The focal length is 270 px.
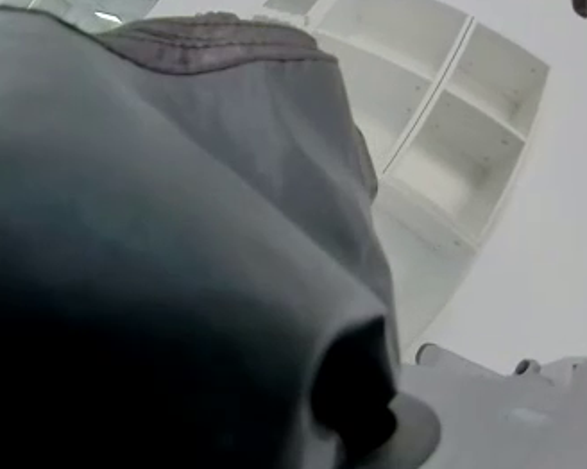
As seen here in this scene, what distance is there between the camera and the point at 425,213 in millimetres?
677

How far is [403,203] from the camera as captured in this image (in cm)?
71.7

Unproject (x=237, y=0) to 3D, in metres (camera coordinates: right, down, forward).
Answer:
(-0.214, -1.210, 1.106)

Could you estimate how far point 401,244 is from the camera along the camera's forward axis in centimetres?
88.5

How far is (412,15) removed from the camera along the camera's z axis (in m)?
0.802

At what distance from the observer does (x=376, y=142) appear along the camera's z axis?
930mm

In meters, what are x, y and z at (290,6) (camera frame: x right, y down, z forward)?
(0.039, -0.773, 0.768)

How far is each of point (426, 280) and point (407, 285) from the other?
2.51 inches

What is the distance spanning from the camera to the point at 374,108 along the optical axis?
0.939 metres

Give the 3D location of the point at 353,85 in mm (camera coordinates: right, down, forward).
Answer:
(237, -527, 922)

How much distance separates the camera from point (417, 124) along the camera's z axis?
2.206 ft

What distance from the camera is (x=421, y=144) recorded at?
90.7 cm

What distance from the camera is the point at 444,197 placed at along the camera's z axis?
881mm
